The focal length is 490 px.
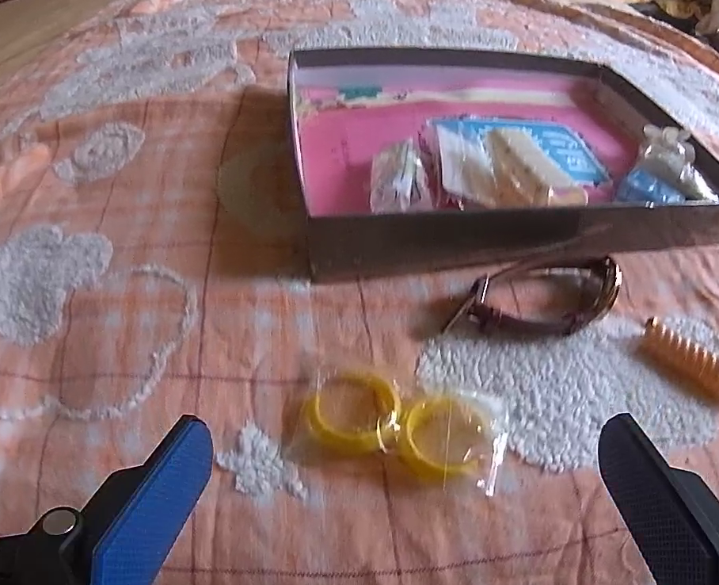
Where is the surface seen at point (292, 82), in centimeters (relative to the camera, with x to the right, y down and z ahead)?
(-5.2, -15.6, 33.8)

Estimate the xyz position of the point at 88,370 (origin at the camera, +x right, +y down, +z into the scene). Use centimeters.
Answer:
(-12.9, 3.7, 20.4)

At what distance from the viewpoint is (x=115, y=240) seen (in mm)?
258

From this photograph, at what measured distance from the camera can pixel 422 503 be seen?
17.4 centimetres

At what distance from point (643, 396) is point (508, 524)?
97 mm

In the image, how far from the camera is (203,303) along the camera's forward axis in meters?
0.23

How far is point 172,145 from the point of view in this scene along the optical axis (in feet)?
1.06

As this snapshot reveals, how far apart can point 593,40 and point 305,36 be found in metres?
0.41

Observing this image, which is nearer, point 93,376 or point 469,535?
point 469,535

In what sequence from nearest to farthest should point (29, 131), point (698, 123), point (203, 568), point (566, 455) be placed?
point (203, 568), point (566, 455), point (29, 131), point (698, 123)

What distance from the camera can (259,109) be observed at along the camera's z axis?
35.8cm

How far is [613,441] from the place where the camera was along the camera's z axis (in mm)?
98

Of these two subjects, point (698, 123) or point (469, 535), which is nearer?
point (469, 535)

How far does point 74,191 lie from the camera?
0.30m

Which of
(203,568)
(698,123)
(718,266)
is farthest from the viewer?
(698,123)

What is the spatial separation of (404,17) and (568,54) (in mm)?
214

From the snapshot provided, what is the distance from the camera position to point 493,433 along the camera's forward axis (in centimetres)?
18.6

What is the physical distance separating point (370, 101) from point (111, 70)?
30.0 centimetres

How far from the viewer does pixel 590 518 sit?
168 mm

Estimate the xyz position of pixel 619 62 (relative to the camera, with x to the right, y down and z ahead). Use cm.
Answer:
(33.1, -30.1, 51.7)

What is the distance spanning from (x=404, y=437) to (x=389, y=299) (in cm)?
7.6

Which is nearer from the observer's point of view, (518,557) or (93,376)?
(518,557)

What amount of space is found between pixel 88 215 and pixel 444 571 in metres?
0.28
